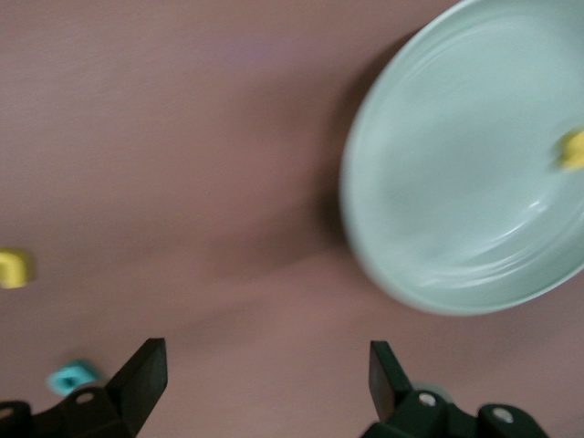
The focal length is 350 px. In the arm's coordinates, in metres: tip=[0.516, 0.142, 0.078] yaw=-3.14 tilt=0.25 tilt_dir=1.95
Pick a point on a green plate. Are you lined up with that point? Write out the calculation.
Green plate: pixel (456, 182)
Going straight down, the gripper lands at: (265, 266)
Error right in the image ~ 0.126 m
Error up in the image ~ 0.056 m
Image right, in the arm's axes = (cos(yaw), sin(yaw)) = (cos(-3.14), sin(-3.14)) = (-1.000, -0.002)
Image up, in the arm's axes = (-sin(yaw), cos(yaw)) = (0.002, -1.000)
Move = error right * image right + error up * image up = 0.126 * (-1.000, -0.002) + 0.056 * (0.002, -1.000) = (-0.126, -0.056) m
New position = tip + move = (0.516, 0.142) + (-0.126, -0.056) = (0.390, 0.086) m
Length of the move = sqrt((-0.126)**2 + (-0.056)**2) = 0.138 m
Lined up (within 0.02 m)? 0.138 >= 0.02, so no
